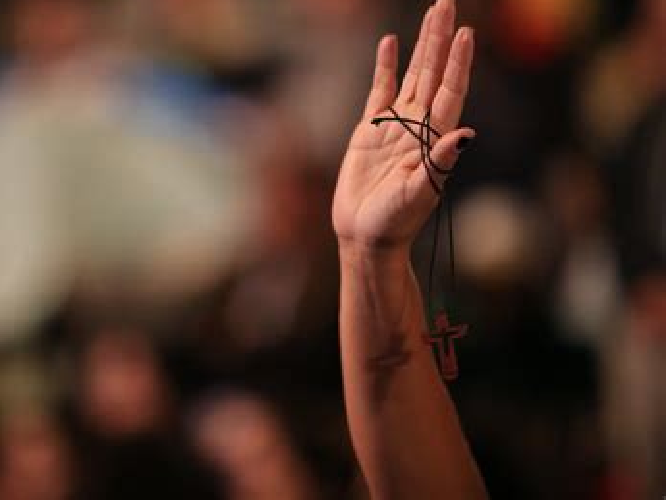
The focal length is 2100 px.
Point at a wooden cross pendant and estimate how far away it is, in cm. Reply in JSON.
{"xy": [446, 344], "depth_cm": 147.9}
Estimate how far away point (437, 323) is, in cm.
147.9
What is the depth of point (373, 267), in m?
1.467
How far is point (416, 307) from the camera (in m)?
1.490
